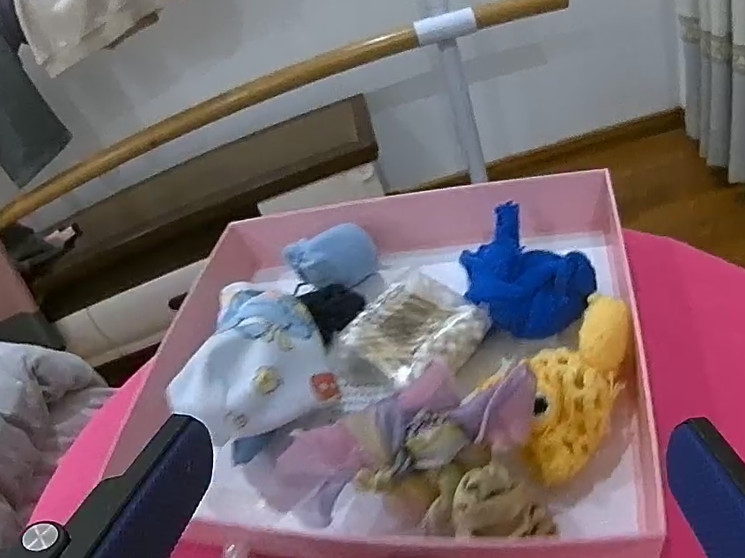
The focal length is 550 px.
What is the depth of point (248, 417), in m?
0.253
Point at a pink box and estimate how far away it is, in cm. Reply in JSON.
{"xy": [645, 422], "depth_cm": 21.4}
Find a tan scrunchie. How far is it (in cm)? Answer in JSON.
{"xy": [487, 497], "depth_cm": 20.3}
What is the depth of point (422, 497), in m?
0.219
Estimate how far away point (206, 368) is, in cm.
25.7
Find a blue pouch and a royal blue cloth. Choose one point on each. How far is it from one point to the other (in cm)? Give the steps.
Blue pouch: at (333, 251), depth ≈ 35.8 cm
Royal blue cloth: at (527, 277), depth ≈ 29.1 cm
Difference across the image ≈ 11.8 cm
Depth difference = 35.8 - 29.1 = 6.7 cm
Distance = √(difference across the image² + depth difference²) = √(11.8² + 6.7²) = 13.6 cm
